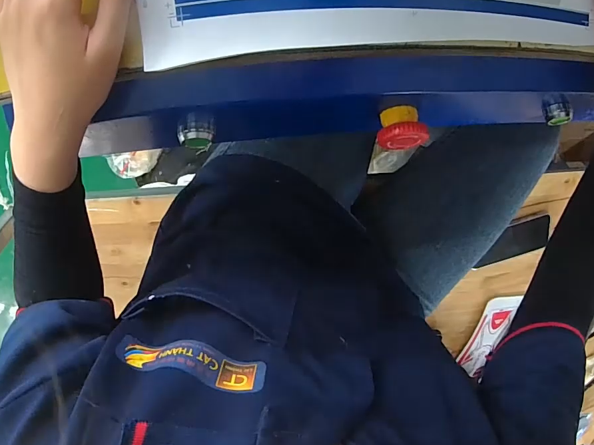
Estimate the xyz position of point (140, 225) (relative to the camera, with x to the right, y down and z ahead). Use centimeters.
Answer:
(-24.1, 0.7, 60.1)

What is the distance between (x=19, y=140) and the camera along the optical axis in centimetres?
20.6

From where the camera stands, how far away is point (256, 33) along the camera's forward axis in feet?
0.680

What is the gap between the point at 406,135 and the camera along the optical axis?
11.56 inches

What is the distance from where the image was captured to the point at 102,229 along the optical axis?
0.599 m

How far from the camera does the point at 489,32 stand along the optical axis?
8.36 inches

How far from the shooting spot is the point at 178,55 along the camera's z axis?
210 millimetres

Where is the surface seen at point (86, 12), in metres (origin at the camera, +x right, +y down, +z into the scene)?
(-0.114, -0.113, 0.179)

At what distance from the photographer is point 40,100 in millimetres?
187

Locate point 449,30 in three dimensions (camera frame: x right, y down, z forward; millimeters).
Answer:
(92, -111, 211)

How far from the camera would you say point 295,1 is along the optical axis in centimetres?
19.9

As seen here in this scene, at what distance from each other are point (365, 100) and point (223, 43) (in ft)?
0.435

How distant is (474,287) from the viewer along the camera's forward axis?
72.2cm
